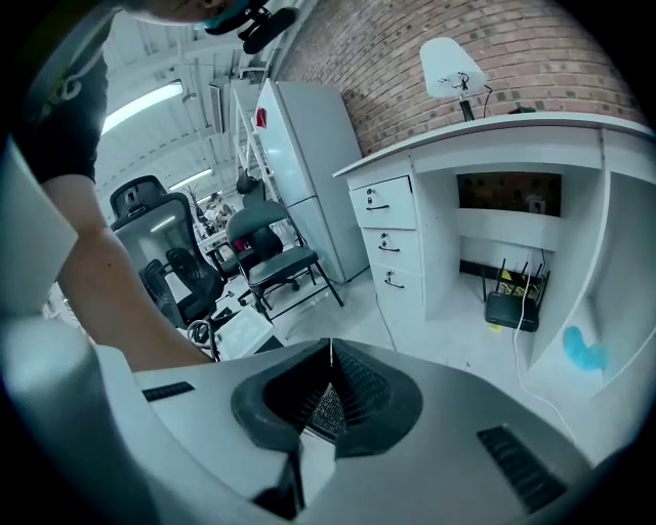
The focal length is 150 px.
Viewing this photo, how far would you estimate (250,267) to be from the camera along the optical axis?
3.731 feet

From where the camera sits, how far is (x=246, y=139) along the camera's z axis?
5.254 ft

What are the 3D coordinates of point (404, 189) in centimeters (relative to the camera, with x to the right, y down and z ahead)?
(24.0, -24.6, 45.6)

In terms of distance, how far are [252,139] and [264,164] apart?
257 mm

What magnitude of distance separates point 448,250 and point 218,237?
86.61 inches

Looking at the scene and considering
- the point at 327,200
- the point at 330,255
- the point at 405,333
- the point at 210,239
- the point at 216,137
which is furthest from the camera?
the point at 216,137

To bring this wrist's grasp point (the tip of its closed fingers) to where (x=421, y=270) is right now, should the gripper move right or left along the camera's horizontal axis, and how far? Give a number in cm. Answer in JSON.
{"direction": "right", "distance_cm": 36.3}

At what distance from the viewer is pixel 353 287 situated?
44.70 inches

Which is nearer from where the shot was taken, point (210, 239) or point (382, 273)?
point (382, 273)

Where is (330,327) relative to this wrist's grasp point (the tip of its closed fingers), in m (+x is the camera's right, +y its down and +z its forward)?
(-0.002, 0.322, 0.750)

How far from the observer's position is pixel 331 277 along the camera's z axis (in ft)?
4.071

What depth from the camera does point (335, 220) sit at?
102.1 cm

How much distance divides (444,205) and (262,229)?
1218 millimetres

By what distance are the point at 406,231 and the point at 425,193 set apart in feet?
0.504

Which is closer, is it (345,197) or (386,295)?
(386,295)

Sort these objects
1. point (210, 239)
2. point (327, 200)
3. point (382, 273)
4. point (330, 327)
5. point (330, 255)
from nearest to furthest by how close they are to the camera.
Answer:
point (382, 273), point (330, 327), point (327, 200), point (330, 255), point (210, 239)

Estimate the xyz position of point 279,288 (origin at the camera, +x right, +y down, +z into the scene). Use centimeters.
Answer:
(-52.0, 25.1, 146.2)

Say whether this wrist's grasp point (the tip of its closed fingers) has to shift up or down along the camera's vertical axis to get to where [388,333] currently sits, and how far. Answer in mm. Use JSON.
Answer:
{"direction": "down", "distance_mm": 292}

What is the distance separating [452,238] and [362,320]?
2.136 ft

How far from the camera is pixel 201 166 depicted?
305.8 centimetres

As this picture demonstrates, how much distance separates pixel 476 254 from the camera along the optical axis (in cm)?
71.5

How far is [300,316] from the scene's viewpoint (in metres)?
1.026

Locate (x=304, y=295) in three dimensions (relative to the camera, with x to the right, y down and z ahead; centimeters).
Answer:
(-22.2, 26.7, 123.2)

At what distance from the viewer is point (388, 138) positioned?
2.799ft

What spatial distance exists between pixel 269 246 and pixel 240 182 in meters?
0.703

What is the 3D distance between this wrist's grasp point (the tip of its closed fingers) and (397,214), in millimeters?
542
